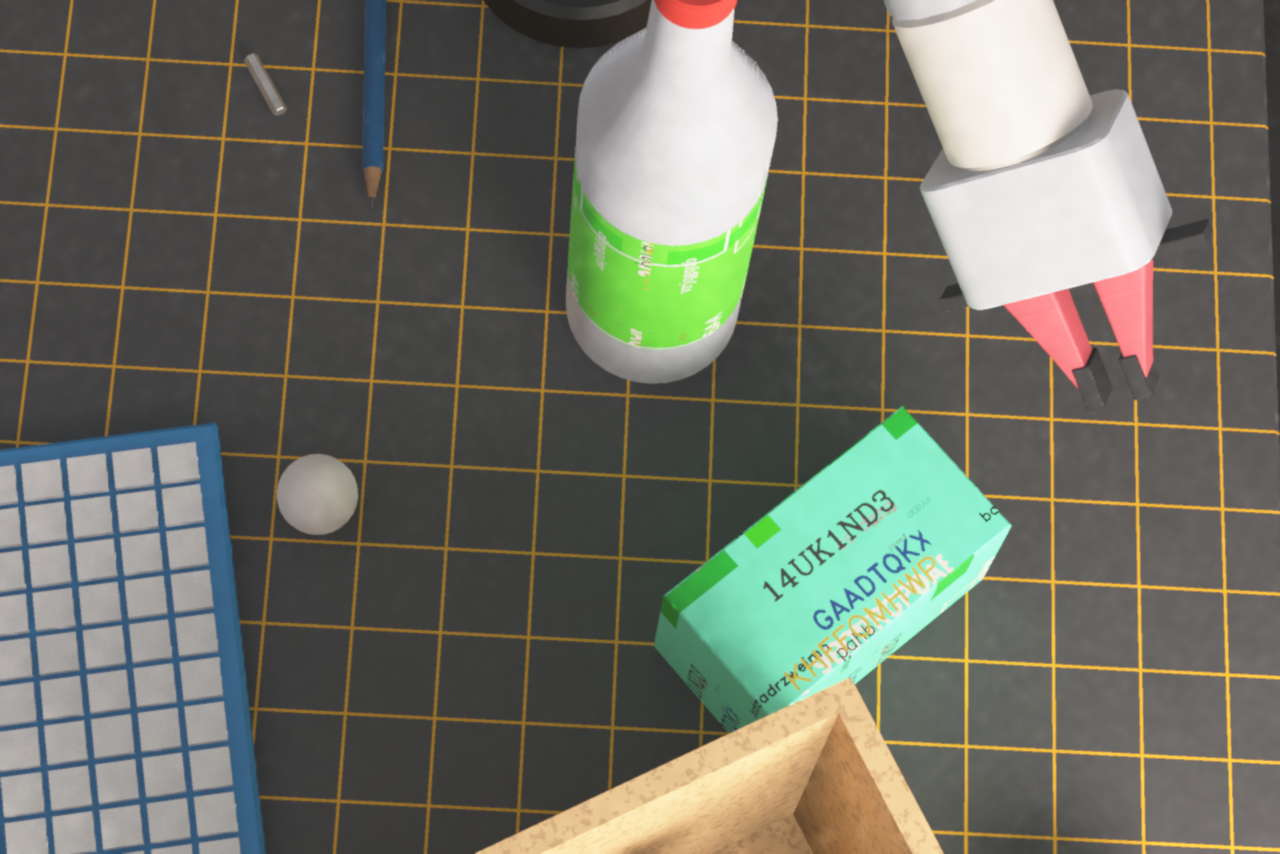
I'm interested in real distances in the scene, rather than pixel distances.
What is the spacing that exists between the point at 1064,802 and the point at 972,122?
296mm

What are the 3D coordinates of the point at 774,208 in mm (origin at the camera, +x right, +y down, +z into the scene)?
(60, -98, 1301)

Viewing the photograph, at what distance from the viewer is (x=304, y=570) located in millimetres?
1233

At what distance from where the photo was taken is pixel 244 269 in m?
1.279

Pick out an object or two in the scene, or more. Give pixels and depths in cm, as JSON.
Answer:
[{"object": "box", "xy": [831, 577], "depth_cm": 116.5}, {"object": "bottle", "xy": [667, 193], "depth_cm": 109.1}]

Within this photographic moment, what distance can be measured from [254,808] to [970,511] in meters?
0.314

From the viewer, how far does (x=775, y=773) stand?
1099 mm

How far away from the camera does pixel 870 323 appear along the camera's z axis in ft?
4.214

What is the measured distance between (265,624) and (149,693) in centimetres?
5.9

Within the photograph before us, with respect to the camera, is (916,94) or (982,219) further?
(916,94)

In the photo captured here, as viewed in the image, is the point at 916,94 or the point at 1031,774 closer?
the point at 1031,774

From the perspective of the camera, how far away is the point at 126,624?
120.7 centimetres

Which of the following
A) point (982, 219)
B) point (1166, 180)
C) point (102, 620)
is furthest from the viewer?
point (1166, 180)

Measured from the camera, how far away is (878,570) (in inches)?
45.93

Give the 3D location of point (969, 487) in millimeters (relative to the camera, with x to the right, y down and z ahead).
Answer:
(133, 25, 1181)

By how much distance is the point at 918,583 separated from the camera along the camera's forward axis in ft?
3.824

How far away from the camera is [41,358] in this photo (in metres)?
1.260

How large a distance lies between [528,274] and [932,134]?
0.196 meters
